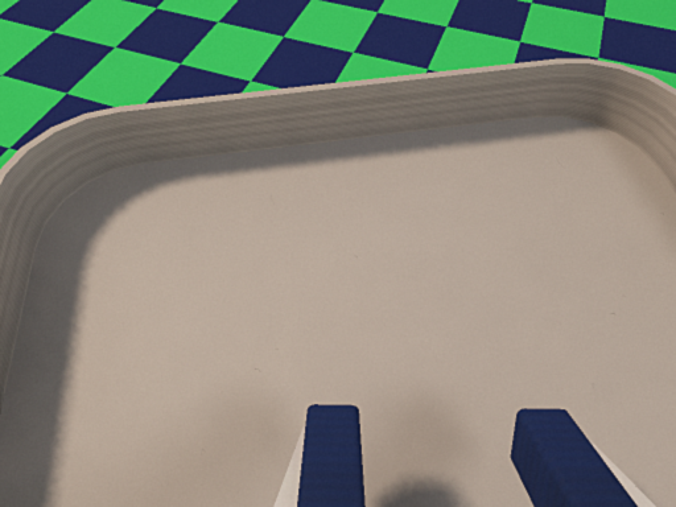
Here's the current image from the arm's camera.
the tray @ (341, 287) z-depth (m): 0.125
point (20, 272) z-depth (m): 0.123
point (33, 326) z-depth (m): 0.119
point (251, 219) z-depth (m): 0.137
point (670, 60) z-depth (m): 0.181
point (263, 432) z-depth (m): 0.105
